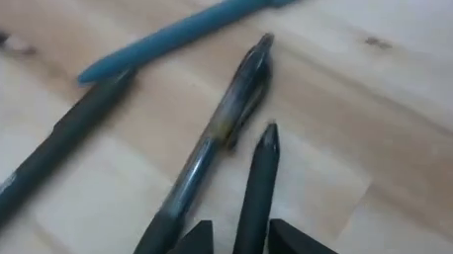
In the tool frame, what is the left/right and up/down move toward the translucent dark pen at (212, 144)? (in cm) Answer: 1.0 cm to the left and 2.4 cm up
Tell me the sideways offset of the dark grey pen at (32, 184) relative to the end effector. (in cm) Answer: 8.0 cm to the left
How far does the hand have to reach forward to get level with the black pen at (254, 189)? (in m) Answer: 0.009 m
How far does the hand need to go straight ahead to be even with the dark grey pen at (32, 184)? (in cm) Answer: 1.8 cm
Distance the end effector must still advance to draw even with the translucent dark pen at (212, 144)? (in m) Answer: 0.022 m
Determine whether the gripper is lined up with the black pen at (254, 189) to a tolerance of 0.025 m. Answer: Yes
